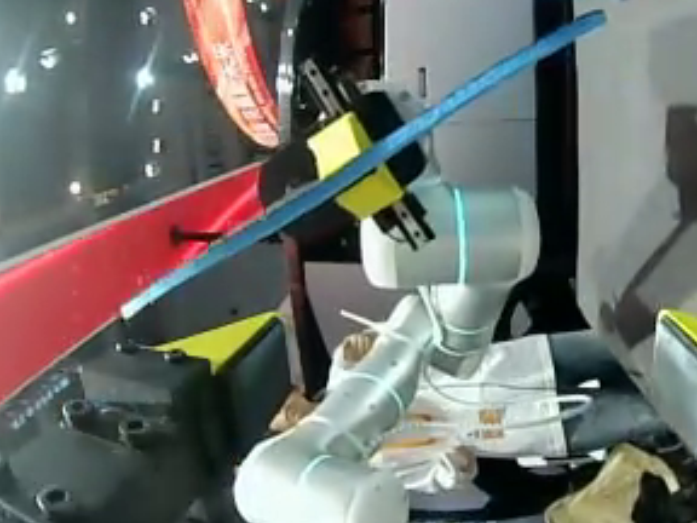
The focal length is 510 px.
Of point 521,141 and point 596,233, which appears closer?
point 596,233

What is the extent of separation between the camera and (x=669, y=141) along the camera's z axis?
54.6cm

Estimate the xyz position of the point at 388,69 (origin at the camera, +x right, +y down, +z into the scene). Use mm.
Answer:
(187, -979, 2495)

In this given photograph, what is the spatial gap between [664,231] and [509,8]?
2228 millimetres

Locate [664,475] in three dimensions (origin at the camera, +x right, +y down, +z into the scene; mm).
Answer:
(1086, 883, 1551)

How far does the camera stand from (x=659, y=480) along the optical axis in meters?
1.58

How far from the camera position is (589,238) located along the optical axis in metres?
0.93

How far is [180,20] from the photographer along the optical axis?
6137 mm

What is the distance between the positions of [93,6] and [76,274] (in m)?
3.01

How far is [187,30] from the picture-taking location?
6217 mm

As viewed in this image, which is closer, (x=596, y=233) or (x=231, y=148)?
(x=596, y=233)

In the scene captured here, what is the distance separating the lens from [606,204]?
81.3 cm

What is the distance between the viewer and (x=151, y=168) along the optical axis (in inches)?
250.32

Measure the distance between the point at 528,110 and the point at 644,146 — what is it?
2064mm

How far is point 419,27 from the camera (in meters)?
2.41

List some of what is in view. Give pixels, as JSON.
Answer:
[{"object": "insole", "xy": [509, 73]}]

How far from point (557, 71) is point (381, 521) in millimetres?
2548

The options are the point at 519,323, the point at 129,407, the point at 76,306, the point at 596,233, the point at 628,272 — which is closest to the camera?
the point at 129,407
